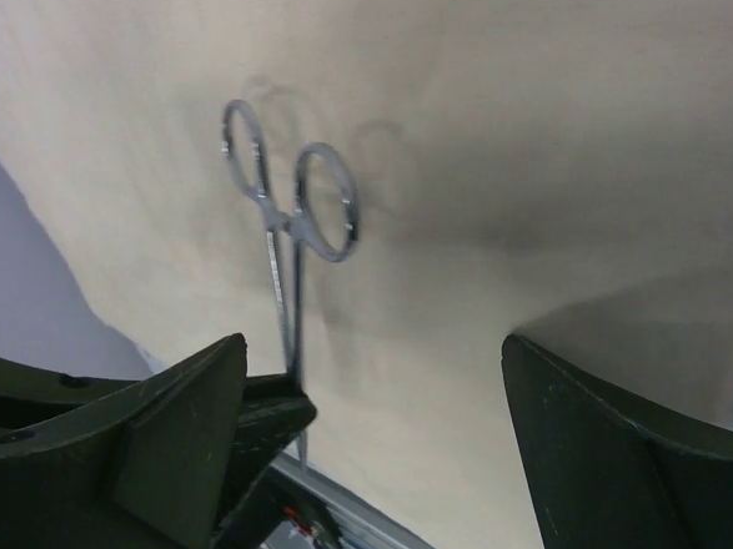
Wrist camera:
[INFO] camera-to-point at <601, 135> distance: 9.9 cm
[INFO] camera-to-point at <196, 280> distance: 31.7 cm
[INFO] camera-to-point at <40, 157> distance: 40.7 cm
[INFO] camera-to-point at <63, 50> distance: 25.5 cm
[INFO] camera-to-point at <43, 438> distance: 7.3 cm
[INFO] camera-to-point at <393, 35> distance: 11.9 cm
